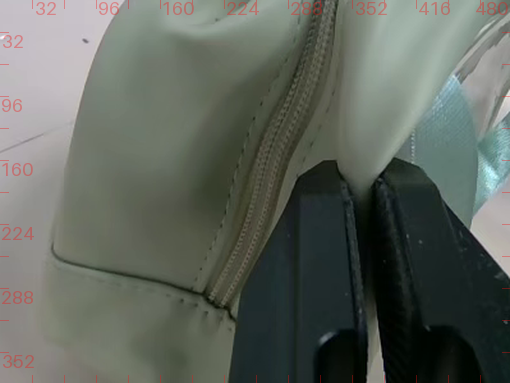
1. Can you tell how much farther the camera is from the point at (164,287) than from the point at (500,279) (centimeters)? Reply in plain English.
The range offset of the point at (164,287) beyond the point at (500,279) is 6.1 centimetres.
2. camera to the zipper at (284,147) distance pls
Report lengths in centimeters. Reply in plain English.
The estimated depth of the zipper at (284,147) from the camera is 10.6 centimetres.
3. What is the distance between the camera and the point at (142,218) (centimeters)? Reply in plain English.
Seen from the camera, the point at (142,218) lies at a depth of 11.8 centimetres.
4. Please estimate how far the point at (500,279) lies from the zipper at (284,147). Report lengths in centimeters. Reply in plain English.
The real-world distance between the point at (500,279) and the zipper at (284,147) is approximately 5.4 centimetres.
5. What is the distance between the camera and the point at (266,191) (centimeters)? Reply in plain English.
The point at (266,191) sits 11.0 centimetres from the camera.
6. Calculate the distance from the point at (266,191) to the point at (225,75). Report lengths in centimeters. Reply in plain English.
The vector from the point at (266,191) to the point at (225,75) has a length of 2.6 centimetres.
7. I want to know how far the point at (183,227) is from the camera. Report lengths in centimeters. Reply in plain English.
The point at (183,227) lies at roughly 11.7 centimetres from the camera.
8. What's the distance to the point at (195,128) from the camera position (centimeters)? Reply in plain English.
Looking through the camera, the point at (195,128) is about 10.9 centimetres away.
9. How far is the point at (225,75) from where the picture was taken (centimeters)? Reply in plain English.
Judging by eye, the point at (225,75) is 10.2 centimetres from the camera.
